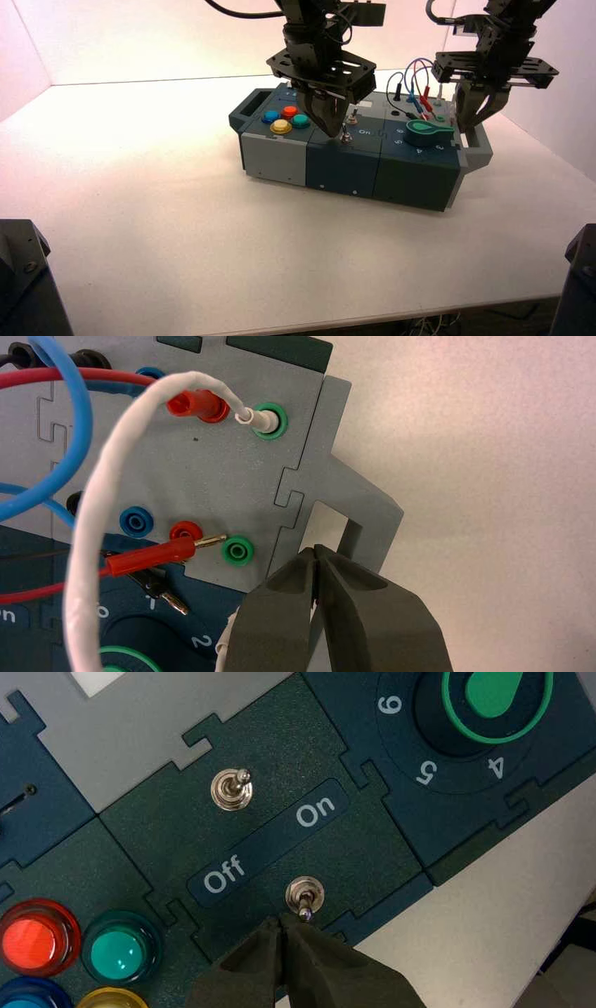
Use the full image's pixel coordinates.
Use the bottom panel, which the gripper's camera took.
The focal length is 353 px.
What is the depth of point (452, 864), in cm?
15.5
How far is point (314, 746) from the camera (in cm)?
14.4
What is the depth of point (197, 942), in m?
0.15
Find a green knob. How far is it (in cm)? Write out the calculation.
Location: (493, 696)
Opposite edges: (465, 695), (515, 695)
Size in pixels = 515 - 465 = 50 px
Actual size ≈ 1.9 cm
Depth = focal length * actual size / size in pixels = 353 * 1.9 / 50 = 13.4 cm
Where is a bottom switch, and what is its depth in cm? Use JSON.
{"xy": [303, 896], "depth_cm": 15.1}
